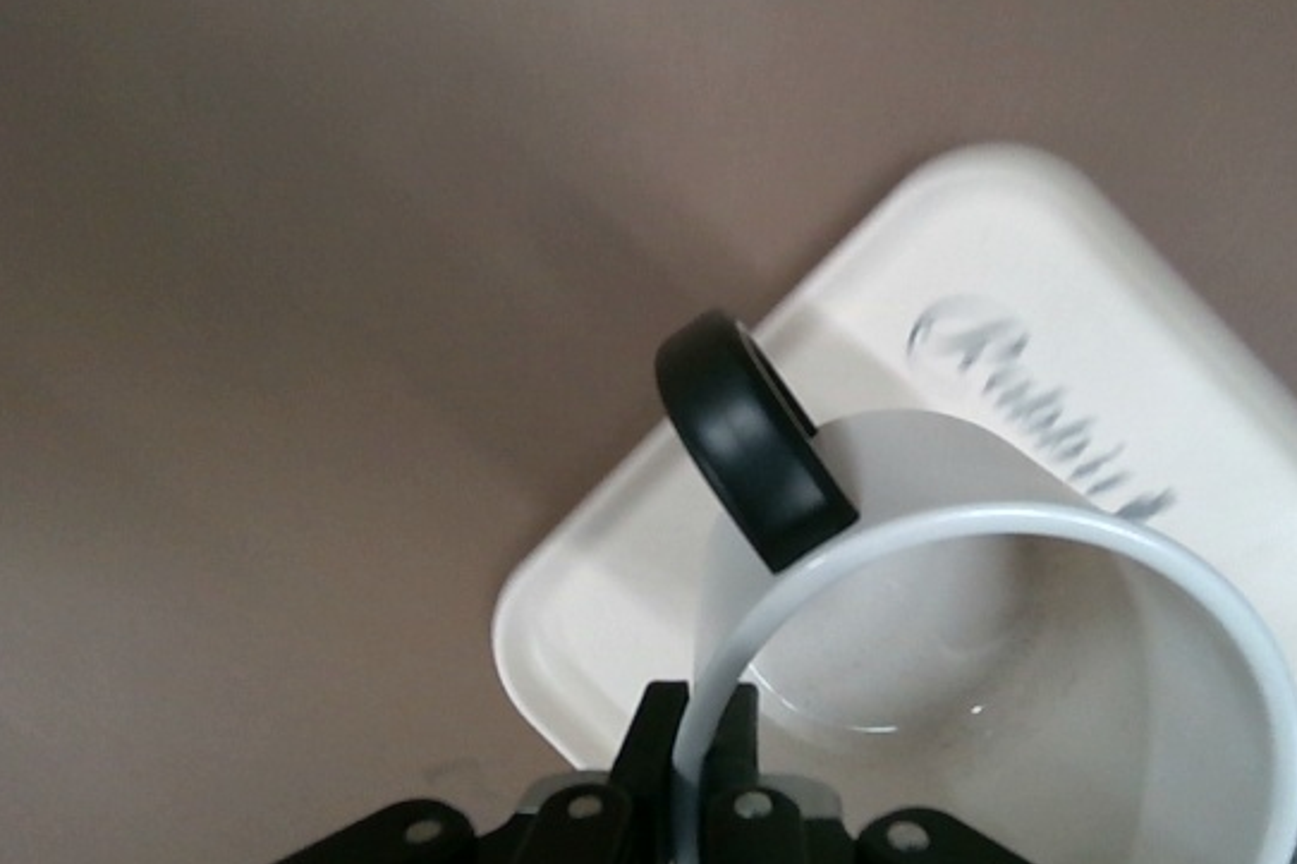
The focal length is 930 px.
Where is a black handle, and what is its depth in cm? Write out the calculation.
Position in the image: (738, 420)
Edge pixels: (680, 332), (819, 544)
Span in the image = sqrt((819 - 680)^2 + (544 - 332)^2) = 254 px
True span ≈ 3.6 cm
Depth = focal length * true span / span in the image = 930 * 3.6 / 254 = 13.2 cm
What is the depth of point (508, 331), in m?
0.274
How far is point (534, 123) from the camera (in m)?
0.263
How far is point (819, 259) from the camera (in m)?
0.260
